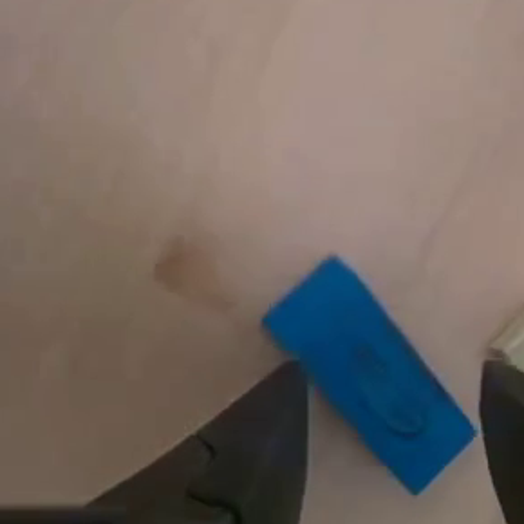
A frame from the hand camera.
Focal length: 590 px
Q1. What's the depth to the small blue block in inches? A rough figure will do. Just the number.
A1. 5

